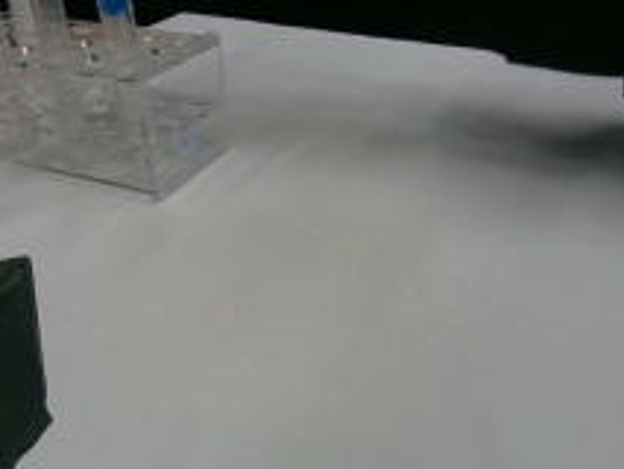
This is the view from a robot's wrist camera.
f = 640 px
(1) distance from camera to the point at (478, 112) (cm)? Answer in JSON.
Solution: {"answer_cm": 46.3}
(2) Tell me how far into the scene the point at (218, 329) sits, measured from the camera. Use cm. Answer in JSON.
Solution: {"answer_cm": 26.2}
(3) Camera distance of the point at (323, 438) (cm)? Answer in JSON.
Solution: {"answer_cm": 21.4}
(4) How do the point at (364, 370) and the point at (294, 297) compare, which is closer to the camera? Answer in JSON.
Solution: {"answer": "point at (364, 370)"}
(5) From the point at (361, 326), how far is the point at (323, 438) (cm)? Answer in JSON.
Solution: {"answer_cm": 6.1}
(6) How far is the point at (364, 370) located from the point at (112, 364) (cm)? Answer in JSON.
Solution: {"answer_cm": 9.8}
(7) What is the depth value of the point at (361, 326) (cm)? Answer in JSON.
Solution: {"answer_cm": 26.4}
